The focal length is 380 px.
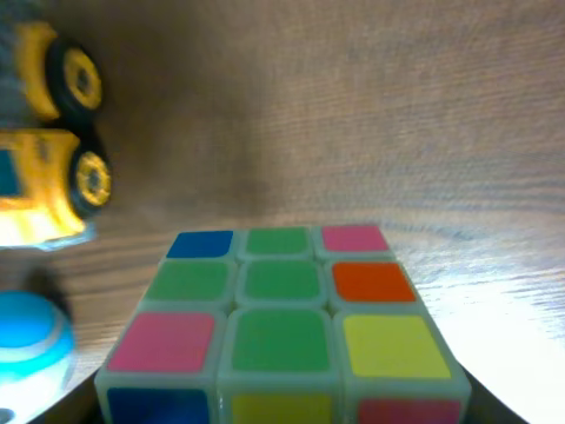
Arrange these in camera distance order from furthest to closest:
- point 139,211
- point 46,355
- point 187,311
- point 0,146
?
1. point 139,211
2. point 46,355
3. point 0,146
4. point 187,311

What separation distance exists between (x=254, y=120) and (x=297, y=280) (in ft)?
0.368

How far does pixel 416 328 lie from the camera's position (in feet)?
0.223

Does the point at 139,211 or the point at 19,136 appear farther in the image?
the point at 139,211

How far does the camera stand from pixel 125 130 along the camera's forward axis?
181mm

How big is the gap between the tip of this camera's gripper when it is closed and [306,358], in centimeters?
3.5

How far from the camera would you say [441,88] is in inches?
6.67

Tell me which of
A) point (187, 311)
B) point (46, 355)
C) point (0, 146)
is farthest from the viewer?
point (46, 355)

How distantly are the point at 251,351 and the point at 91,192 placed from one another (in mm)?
131

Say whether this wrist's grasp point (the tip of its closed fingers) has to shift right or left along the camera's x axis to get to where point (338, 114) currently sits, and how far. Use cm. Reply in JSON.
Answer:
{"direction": "right", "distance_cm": 2.9}

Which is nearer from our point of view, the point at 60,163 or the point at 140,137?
the point at 60,163

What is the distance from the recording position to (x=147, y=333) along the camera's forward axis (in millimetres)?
68

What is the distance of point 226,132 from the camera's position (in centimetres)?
17.8

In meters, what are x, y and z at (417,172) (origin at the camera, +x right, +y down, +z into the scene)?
(0.061, -0.018, 0.176)

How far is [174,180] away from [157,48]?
61 mm

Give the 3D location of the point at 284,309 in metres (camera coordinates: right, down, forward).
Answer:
(0.000, 0.018, 0.073)

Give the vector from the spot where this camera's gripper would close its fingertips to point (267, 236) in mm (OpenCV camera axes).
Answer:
(0, -28, 5)

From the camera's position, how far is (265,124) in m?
0.176

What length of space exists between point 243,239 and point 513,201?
0.455ft

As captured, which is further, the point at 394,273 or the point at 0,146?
the point at 0,146

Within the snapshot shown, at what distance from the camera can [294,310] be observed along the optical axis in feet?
0.238

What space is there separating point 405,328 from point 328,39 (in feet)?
0.457

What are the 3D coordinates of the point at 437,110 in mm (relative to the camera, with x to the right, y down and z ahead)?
(68, -45, 171)

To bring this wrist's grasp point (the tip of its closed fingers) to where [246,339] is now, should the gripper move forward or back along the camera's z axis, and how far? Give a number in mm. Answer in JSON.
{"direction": "back", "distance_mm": 29}

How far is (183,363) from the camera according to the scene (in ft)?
0.203

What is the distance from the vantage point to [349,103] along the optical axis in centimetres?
17.3

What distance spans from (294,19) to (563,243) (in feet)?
0.518
